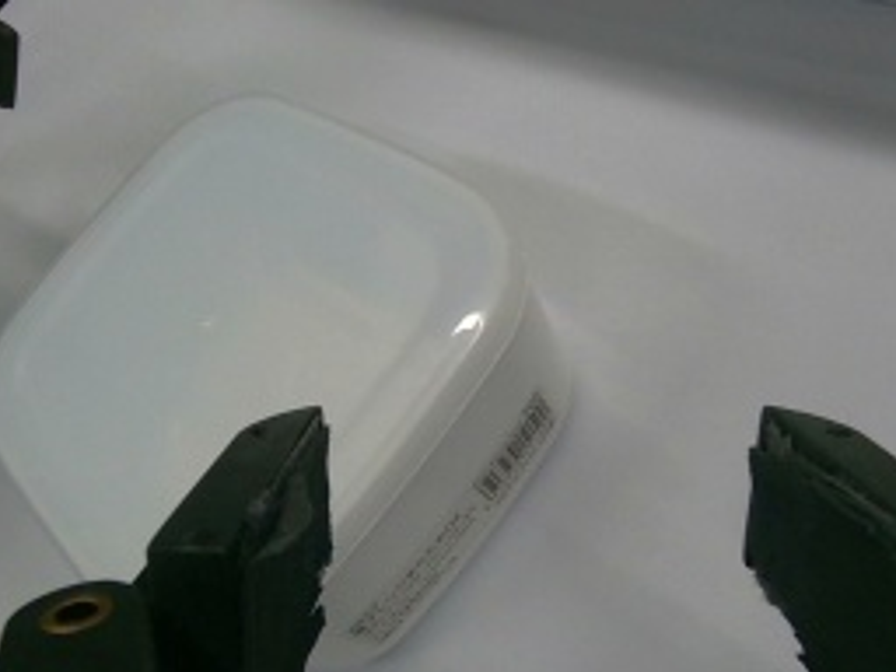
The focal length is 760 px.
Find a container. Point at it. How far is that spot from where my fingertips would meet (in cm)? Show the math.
Where the fingertips would meet: pixel (535, 463), depth ≈ 11.2 cm
Container: pixel (264, 351), depth ≈ 16.4 cm
Forward = object depth - fingertip depth = 16.4 - 11.2 = 5.2 cm
Right of the fingertips ≈ -5.4 cm
Down from the fingertips ≈ -2.1 cm
Straight-line distance = sqrt(forward^2 + right^2 + down^2) = sqrt(5.2^2 + (-5.4)^2 + (-2.1)^2) = 7.8 cm
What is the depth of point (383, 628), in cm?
18.2
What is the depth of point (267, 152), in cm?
18.6
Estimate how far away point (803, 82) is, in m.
0.21
